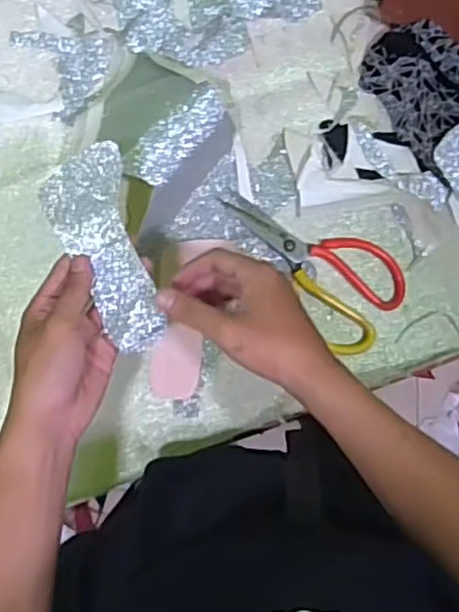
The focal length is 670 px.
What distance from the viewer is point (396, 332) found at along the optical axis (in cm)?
71.9

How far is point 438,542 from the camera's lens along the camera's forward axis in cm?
44.1

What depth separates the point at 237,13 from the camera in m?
0.683

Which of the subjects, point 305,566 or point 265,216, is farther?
point 265,216

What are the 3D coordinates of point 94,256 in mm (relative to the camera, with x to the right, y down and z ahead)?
(-106, -39, 521)

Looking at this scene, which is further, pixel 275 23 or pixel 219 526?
pixel 275 23

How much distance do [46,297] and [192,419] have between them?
0.780 ft

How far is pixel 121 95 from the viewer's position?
639 millimetres

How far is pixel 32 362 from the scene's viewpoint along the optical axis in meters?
0.475

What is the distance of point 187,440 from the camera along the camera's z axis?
2.258ft

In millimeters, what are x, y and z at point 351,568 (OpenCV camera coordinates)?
(72, 153, 423)

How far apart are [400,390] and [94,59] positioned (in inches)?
41.45

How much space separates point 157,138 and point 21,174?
16.3 cm

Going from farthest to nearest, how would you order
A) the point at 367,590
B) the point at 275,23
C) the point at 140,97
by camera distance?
the point at 275,23, the point at 140,97, the point at 367,590

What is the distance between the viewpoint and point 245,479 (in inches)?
21.67

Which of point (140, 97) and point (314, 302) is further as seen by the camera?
point (314, 302)

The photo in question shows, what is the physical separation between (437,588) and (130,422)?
1.113 ft

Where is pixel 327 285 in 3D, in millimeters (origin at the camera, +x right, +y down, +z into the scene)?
(102, -23, 711)

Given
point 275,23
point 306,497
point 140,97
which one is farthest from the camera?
point 275,23

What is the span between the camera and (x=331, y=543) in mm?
436

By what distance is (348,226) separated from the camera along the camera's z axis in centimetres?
71.2

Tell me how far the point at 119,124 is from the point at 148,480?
1.079 ft

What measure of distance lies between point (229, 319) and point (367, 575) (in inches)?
7.21
